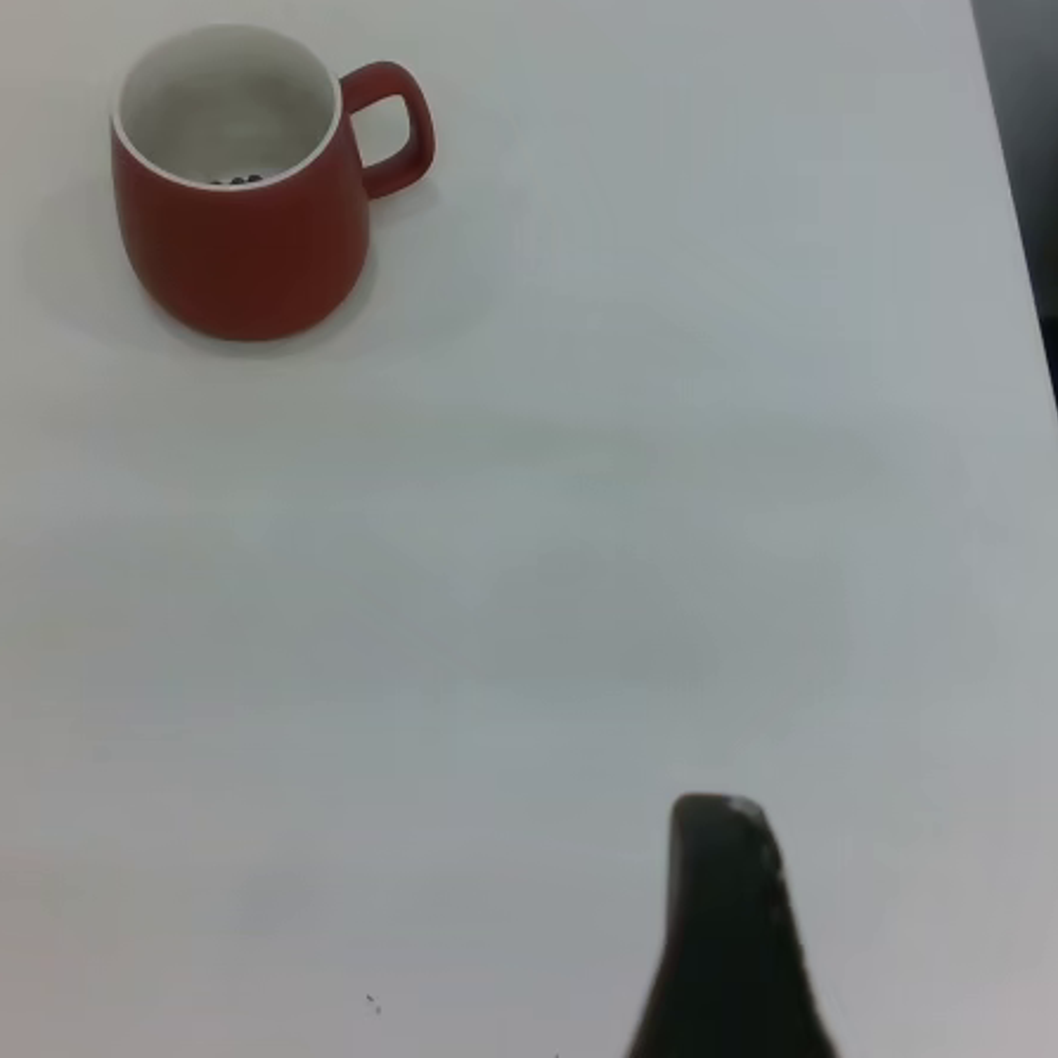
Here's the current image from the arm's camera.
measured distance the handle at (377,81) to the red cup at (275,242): 3.8 inches.
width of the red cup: 3.9 inches.
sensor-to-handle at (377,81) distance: 22.2 inches.
